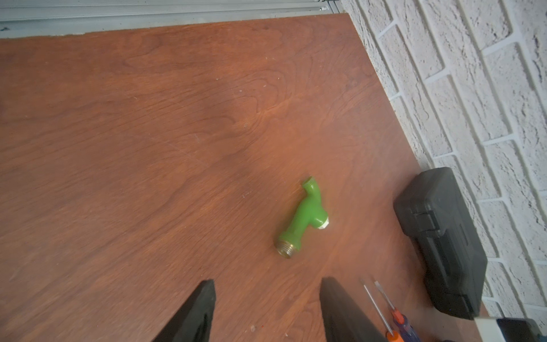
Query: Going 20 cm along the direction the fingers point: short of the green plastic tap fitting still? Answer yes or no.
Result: no
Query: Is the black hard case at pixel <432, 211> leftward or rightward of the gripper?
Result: right
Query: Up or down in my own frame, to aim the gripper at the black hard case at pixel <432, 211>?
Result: down
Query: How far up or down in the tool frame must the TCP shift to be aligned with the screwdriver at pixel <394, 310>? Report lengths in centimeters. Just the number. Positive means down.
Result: 25.0
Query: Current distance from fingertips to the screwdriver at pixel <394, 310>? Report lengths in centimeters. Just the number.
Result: 35.0
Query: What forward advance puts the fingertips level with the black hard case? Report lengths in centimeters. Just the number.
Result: 21.4
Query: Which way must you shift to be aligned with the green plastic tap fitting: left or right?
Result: right
